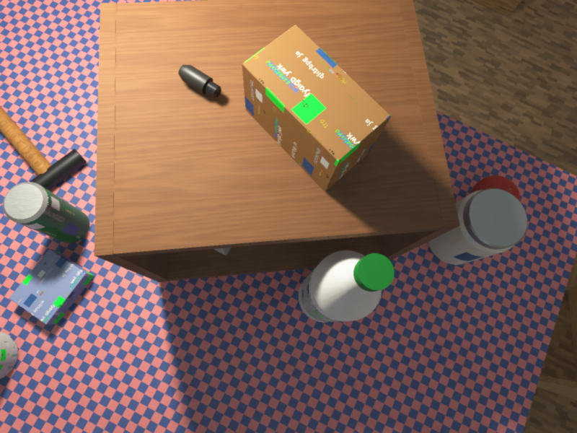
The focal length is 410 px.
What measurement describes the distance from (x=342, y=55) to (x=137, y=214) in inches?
10.90

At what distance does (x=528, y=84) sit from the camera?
1590 mm

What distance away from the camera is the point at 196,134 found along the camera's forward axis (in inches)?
16.37

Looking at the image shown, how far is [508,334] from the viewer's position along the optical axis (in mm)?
623

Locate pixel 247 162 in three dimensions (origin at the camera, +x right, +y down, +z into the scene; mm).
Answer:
(-41, -55, 411)

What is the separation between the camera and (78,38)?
71.0cm

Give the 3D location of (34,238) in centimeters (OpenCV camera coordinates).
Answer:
(-38.6, 3.3, 61.7)

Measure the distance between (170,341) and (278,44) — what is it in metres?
0.44

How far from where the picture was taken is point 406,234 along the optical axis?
1.666 ft

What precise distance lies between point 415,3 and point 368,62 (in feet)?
4.78

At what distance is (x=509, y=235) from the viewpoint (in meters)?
0.52

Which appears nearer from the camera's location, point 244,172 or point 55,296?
point 244,172

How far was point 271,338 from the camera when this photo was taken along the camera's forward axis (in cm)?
60.0

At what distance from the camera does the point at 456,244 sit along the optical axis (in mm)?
568

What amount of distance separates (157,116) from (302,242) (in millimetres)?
295

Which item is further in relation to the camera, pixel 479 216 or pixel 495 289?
pixel 495 289

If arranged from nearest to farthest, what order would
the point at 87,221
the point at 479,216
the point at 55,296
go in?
1. the point at 479,216
2. the point at 55,296
3. the point at 87,221
